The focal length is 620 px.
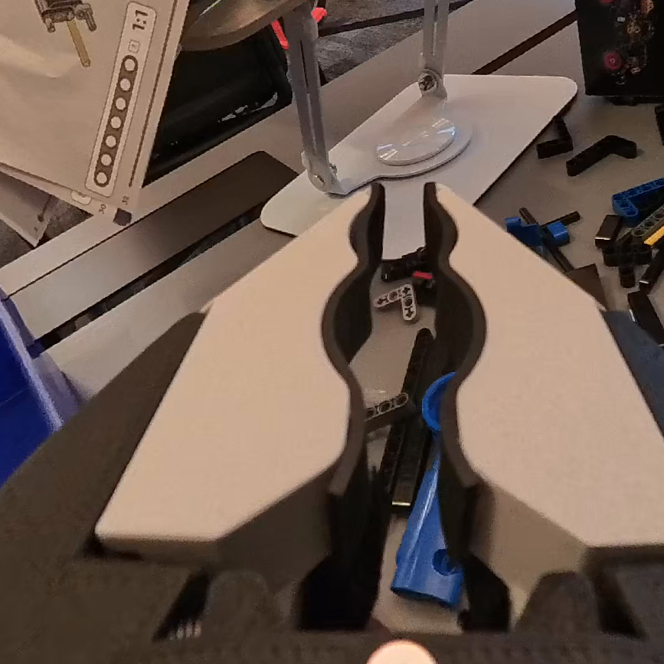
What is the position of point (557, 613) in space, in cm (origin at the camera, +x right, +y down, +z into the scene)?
(2.1, 2.5, 5.8)

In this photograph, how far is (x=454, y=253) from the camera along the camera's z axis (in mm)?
105

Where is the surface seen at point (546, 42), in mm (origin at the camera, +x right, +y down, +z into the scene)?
(193, -261, 503)

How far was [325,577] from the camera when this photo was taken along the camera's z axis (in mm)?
235

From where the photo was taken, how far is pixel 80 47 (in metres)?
0.256

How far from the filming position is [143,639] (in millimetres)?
62

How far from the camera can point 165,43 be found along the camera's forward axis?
0.243 m

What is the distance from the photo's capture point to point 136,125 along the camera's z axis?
0.257 meters

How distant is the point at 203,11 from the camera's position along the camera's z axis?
0.885 ft

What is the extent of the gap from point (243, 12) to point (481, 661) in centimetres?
29.3

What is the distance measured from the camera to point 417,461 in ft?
0.842

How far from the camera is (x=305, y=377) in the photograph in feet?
0.281

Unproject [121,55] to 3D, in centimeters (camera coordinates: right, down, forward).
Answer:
(-8.4, -11.4, 25.1)
